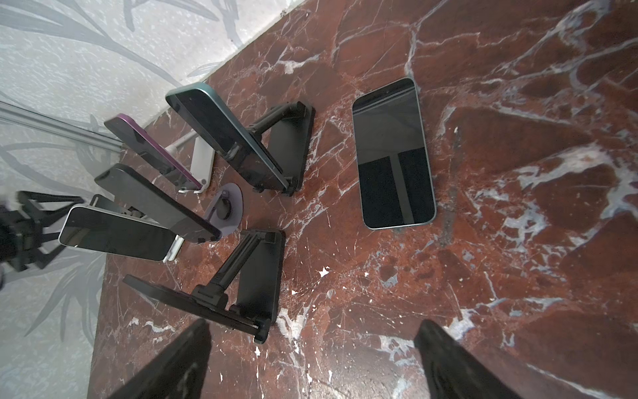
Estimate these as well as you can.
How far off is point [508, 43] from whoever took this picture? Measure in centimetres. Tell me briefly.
About 20.4 cm.
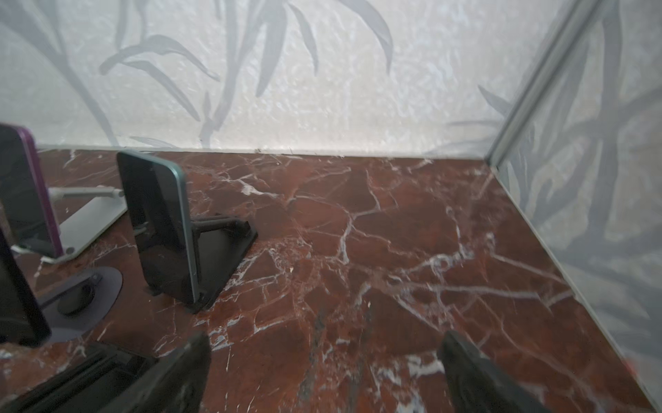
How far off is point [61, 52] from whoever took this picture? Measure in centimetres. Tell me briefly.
About 40.1 cm.
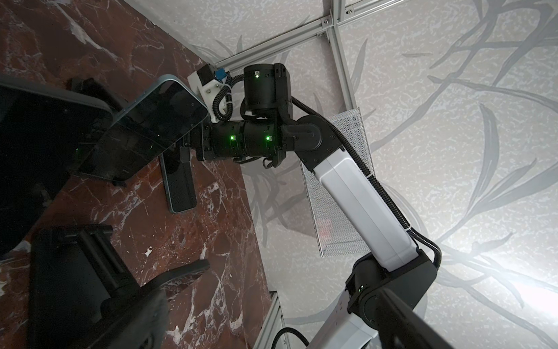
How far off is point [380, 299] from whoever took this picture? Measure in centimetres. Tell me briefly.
About 9.1 cm.
